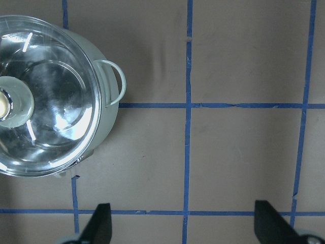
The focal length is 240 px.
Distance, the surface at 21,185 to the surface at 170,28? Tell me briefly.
Approximately 46.5 cm.
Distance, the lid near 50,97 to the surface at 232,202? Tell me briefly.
Approximately 43.3 cm.
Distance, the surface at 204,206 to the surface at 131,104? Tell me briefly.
Approximately 27.2 cm.
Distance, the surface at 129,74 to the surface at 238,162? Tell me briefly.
Approximately 29.4 cm.
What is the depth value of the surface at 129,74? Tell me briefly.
Somewhere near 47.6 cm.
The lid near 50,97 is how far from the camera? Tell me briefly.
That's 44.9 cm.
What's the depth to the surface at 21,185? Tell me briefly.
It's 52.1 cm away.
